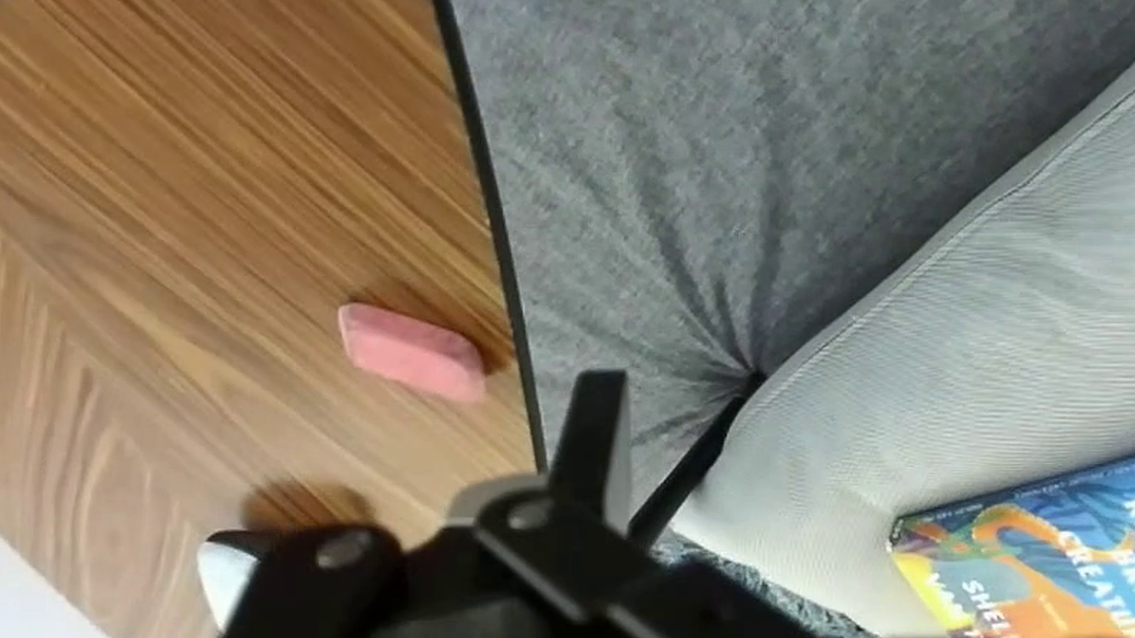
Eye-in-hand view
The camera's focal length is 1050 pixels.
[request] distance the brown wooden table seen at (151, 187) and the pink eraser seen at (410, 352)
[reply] It comes to 0.103 meters.
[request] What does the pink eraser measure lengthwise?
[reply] 0.053 meters, roughly.
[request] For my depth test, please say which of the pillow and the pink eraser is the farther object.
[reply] It would be the pillow.
